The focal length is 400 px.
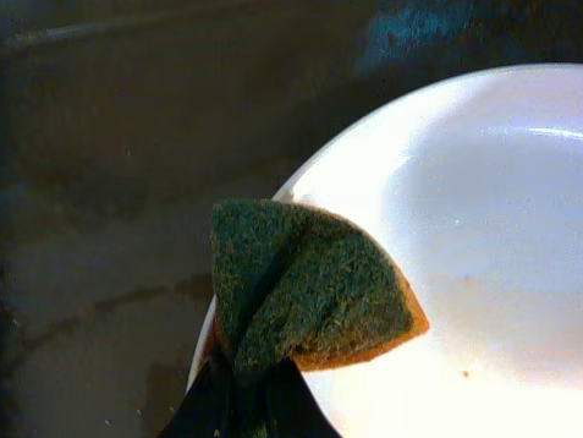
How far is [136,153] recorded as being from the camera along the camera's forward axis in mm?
120

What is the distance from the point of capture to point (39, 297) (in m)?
0.109

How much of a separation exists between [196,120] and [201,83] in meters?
0.013

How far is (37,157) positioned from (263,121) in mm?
72

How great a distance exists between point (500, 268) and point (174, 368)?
0.333 feet

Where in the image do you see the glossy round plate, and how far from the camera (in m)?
[496, 245], 0.126 m

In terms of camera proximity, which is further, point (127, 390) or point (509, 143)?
point (509, 143)

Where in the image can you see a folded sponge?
(307,293)

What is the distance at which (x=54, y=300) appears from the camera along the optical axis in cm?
11.0

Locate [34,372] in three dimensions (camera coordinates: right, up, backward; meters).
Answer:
(-0.073, -0.044, -0.106)

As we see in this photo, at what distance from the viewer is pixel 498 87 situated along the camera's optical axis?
0.396 ft

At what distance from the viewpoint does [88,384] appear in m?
0.107

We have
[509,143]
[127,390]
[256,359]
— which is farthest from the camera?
[509,143]

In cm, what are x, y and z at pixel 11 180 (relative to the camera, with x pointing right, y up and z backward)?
(-8.7, 1.2, -11.4)

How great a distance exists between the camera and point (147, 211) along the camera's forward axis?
117 mm

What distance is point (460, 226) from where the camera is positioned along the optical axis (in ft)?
0.414

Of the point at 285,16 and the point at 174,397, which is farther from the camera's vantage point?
the point at 285,16

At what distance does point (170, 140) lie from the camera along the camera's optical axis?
0.122 metres
